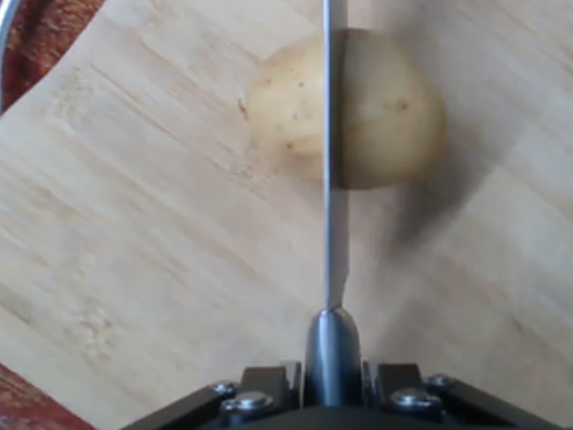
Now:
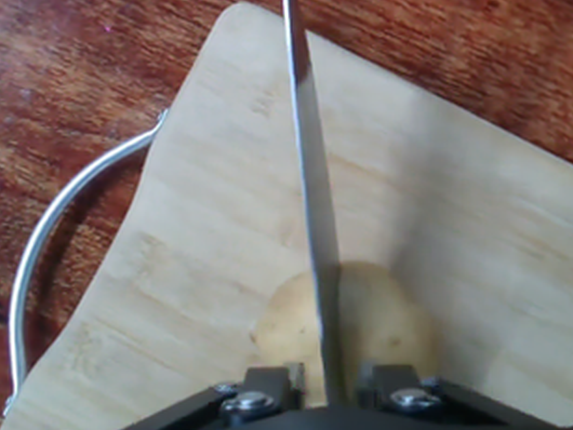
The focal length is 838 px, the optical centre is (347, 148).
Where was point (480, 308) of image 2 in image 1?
[513, 125]
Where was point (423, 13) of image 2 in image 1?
out of view
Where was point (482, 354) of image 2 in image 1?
[505, 174]
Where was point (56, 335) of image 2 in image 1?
[38, 80]
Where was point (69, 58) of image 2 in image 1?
out of view
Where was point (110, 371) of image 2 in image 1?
[99, 126]
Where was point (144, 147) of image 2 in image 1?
out of view
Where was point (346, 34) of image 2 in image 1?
out of view
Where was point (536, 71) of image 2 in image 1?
out of view
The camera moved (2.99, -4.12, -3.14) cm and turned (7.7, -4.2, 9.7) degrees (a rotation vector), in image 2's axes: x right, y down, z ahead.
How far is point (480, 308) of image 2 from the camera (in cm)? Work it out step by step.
In image 1: (513, 125)
Lens distortion: small
Corrected for the turn = (513, 125) rotated by (-7.7, 4.2, -9.7) degrees = (582, 204)
Shift in y = 204 - 308 = -104 px
Pixels from centre = 204 - 148 = 56 px
Depth = (focal length * move down - pixels from centre * move ahead) / shift = (838 * (-4.12) - 56 * (-3.14)) / (-104) = (-3452.56 - (-175.84)) / (-104) = -3276.72 / (-104) = 31.5 cm
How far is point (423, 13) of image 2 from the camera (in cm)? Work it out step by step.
In image 1: out of view, so can't triangulate
Depth ≈ 34.4 cm
